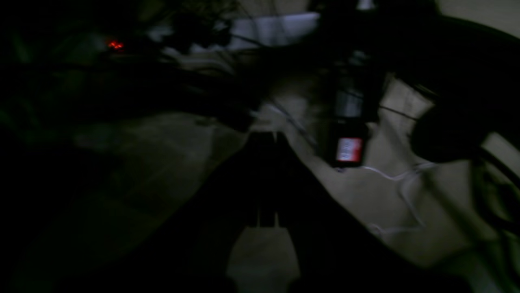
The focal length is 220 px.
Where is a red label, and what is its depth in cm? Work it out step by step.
Position in the image: (348, 149)
Edges: (348, 162), (350, 137)
Span in pixels = √((350 − 348)² + (162 − 137)²) = 25 px
Physical span ≈ 7.1 cm
Depth = focal length × physical span / span in pixels = 220 × 7.1 / 25 = 62.5 cm
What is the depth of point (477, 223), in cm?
86.2
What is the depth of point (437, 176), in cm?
75.9
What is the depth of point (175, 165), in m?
0.730
